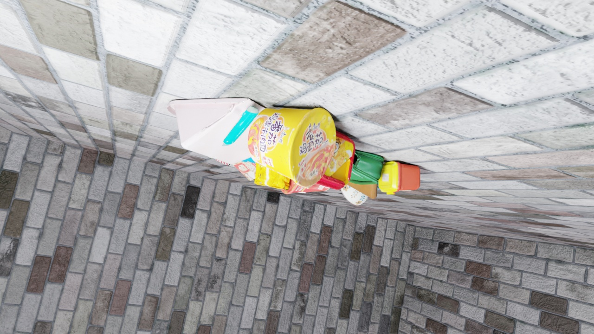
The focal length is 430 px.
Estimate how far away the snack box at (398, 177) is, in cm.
106.2
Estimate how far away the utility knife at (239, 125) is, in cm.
82.0
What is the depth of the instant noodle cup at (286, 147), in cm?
75.5
